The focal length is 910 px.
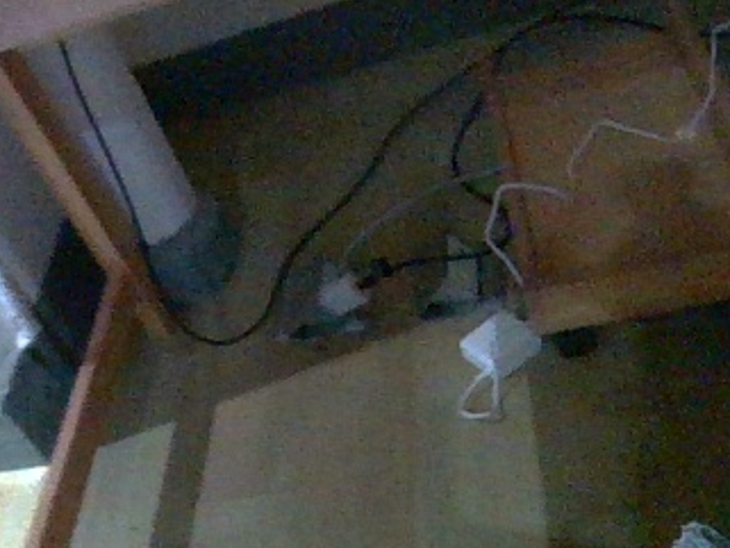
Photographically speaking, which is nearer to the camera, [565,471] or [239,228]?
[565,471]

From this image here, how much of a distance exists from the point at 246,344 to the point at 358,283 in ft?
0.53

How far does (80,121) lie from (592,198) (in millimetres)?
576

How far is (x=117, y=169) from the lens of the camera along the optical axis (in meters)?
1.09

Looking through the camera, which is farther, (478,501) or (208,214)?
(208,214)

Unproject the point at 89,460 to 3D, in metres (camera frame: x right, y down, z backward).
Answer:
(-0.305, 0.207, -0.965)

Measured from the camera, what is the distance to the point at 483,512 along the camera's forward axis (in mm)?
868

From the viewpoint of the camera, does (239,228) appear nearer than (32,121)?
No

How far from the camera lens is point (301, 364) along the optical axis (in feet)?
3.50

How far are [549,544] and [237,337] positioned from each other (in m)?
0.48

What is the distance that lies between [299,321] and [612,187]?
38.4cm

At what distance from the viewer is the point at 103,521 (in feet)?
3.19

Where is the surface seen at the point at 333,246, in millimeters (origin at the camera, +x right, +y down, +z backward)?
(-45, -35, -1216)

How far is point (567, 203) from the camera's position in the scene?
40.36 inches

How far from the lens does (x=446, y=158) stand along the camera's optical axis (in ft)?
4.21

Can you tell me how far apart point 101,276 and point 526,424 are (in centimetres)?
59.3

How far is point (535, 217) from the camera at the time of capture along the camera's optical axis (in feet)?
3.36

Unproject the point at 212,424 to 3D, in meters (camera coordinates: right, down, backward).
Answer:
(-0.178, 0.176, -1.041)

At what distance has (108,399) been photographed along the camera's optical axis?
1.04 meters

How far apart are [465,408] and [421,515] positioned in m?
0.13

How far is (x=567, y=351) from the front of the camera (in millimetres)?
976
